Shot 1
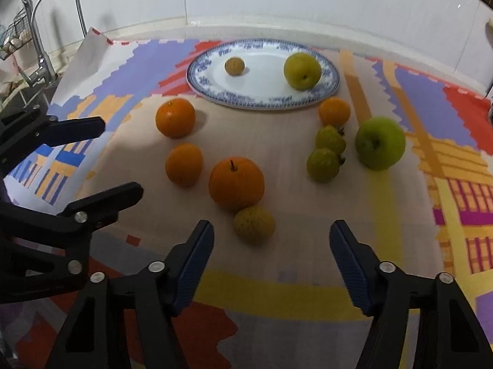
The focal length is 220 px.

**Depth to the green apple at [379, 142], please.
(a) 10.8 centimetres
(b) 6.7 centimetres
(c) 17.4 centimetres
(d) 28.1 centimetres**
c

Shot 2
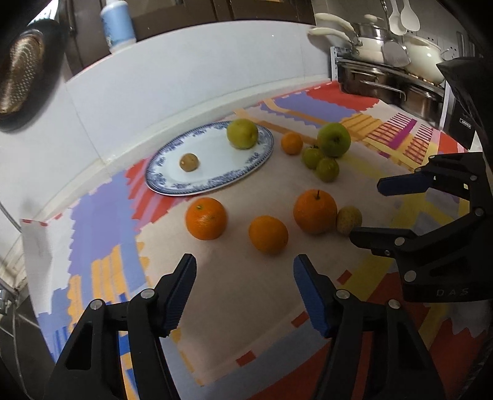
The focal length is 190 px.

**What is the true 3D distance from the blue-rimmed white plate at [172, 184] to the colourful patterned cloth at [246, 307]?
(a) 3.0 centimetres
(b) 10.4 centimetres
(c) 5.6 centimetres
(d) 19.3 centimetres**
d

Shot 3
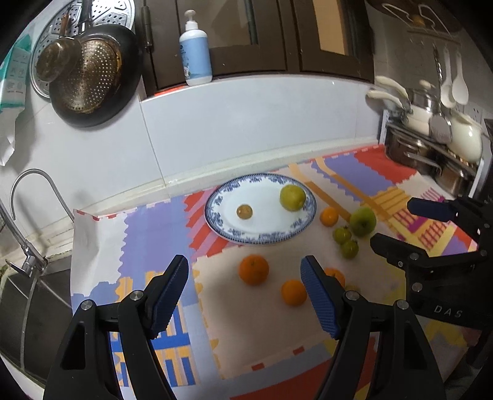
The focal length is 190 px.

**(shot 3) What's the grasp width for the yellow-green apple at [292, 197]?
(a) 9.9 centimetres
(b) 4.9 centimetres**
b

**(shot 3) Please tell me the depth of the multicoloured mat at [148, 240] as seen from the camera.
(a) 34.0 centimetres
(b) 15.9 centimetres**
a

